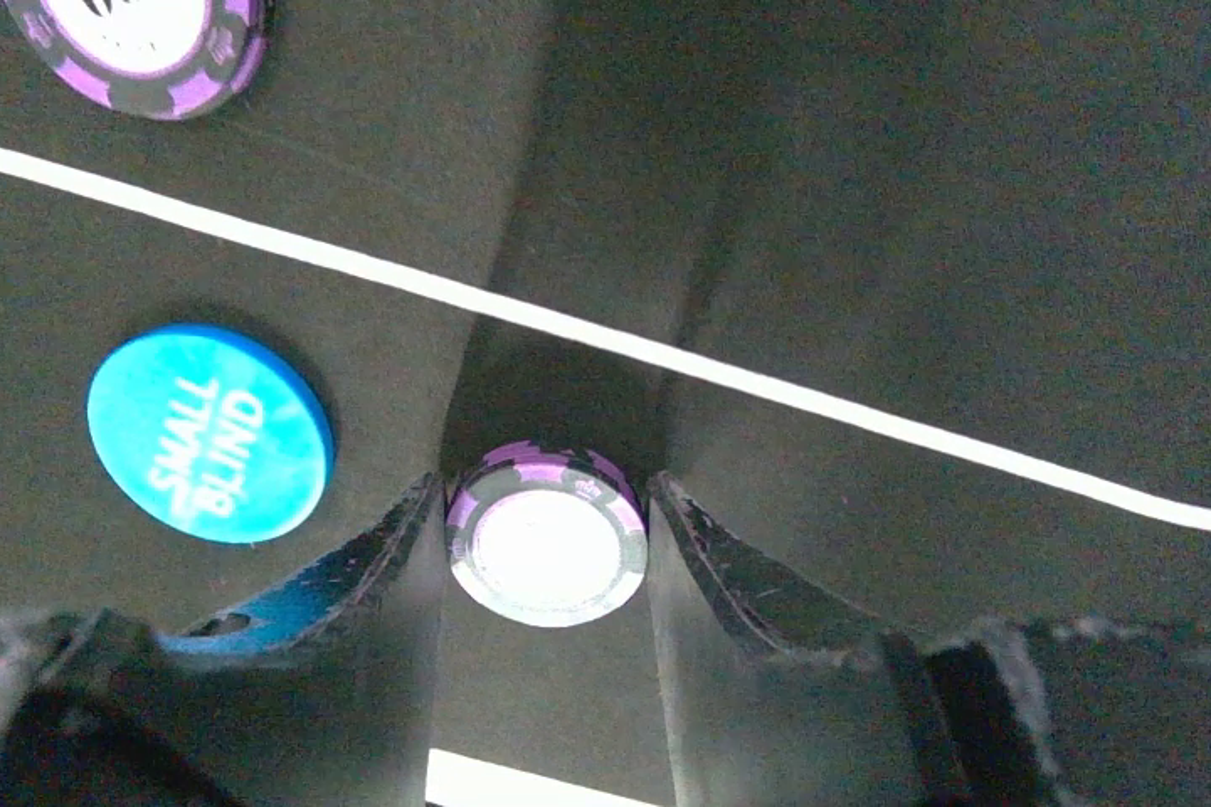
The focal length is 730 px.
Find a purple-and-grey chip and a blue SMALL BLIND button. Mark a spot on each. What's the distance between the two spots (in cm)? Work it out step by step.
Purple-and-grey chip: at (547, 535), depth ≈ 13.9 cm
Blue SMALL BLIND button: at (211, 432), depth ≈ 14.8 cm
Offset across the image ≈ 7.2 cm
Depth offset = 14.8 − 13.9 = 0.9 cm
Straight-line distance = √(offset across the image² + depth offset²) = √(7.2² + 0.9²) = 7.3 cm
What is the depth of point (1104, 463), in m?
0.142
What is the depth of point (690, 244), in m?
0.128
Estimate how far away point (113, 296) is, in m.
0.142
